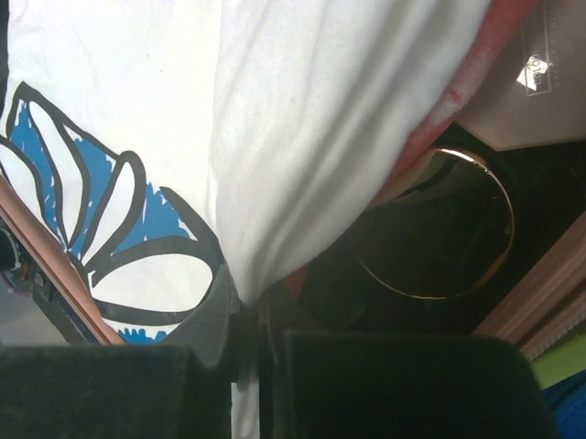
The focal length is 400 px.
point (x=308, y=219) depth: 113 millimetres
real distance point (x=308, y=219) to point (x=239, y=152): 30 millimetres
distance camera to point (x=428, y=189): 140 millimetres
